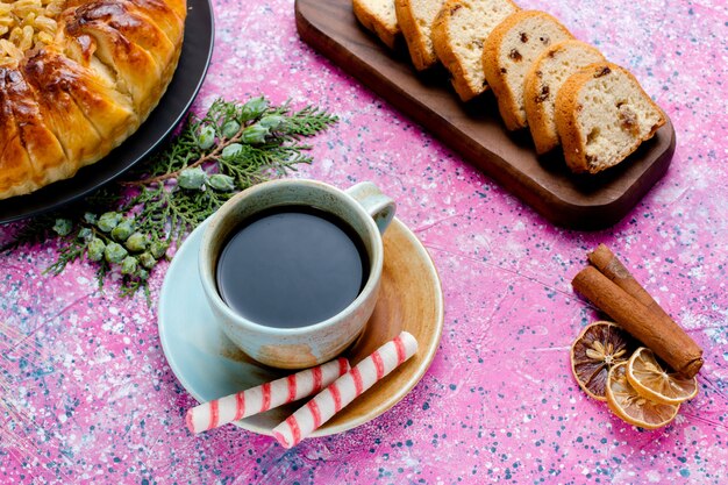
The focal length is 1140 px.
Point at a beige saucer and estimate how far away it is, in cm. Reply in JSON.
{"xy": [242, 372], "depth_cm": 56.6}
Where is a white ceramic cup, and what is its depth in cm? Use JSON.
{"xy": [313, 335], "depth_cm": 51.9}
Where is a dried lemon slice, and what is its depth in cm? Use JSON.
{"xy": [599, 355], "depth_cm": 61.8}
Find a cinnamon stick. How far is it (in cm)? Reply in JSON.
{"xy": [641, 321], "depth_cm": 61.3}
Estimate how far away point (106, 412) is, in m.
0.611
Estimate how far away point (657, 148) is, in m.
0.669
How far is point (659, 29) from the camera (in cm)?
75.3
